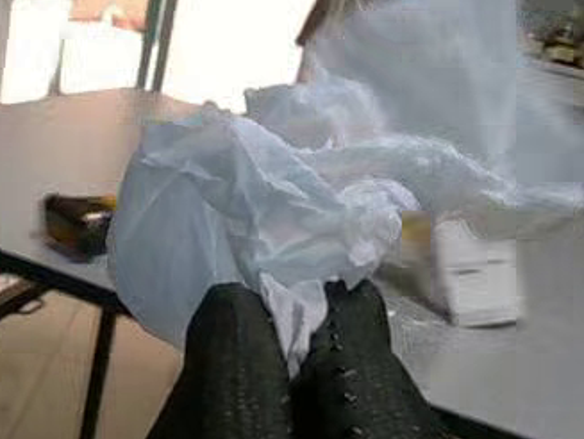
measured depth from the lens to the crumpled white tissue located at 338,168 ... 11.3 cm
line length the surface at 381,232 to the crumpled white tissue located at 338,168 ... 1.3 cm
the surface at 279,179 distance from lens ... 10.5 cm
